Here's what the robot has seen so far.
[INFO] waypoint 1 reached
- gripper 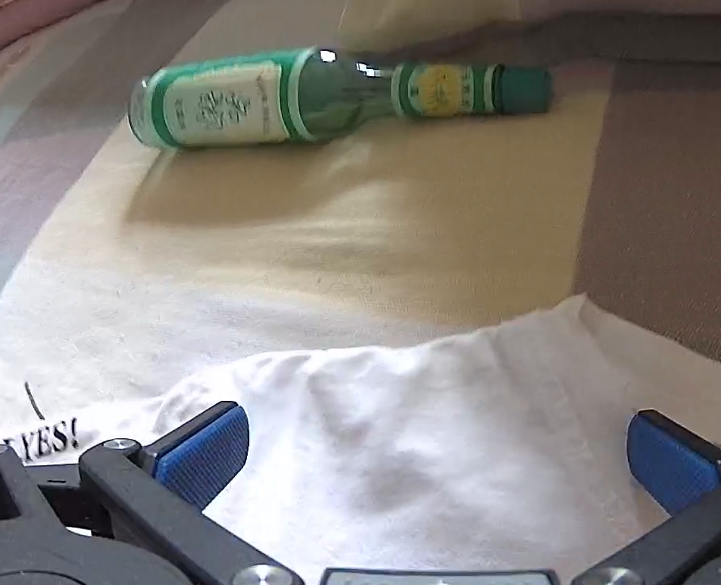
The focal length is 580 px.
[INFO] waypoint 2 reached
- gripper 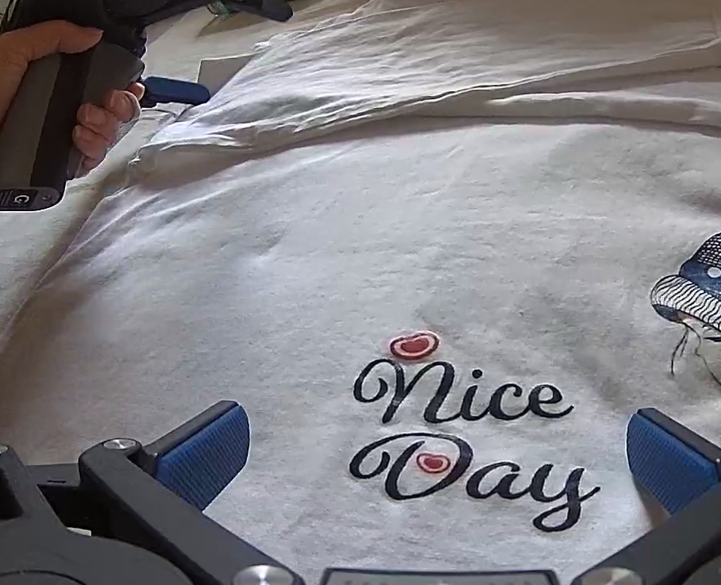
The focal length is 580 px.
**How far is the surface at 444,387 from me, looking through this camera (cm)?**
Around 17.7 centimeters.

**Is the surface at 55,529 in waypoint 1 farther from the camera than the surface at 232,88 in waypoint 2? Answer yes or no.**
No.

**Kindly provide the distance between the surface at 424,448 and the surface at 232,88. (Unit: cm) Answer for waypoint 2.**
Around 33.3 centimeters.

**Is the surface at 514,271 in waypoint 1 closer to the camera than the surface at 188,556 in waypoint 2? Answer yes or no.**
No.

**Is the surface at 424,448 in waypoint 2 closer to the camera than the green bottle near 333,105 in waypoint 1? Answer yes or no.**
Yes.

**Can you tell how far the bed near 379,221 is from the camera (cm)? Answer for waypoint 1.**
Around 24.8 centimeters.

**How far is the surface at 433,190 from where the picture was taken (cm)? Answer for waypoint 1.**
Around 24.8 centimeters.

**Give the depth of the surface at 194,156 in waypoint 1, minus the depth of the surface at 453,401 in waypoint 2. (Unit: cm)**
15.7 centimeters.

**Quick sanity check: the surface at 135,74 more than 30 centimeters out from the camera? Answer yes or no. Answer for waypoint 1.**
Yes.

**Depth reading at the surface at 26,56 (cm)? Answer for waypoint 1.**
Around 70.5 centimeters.

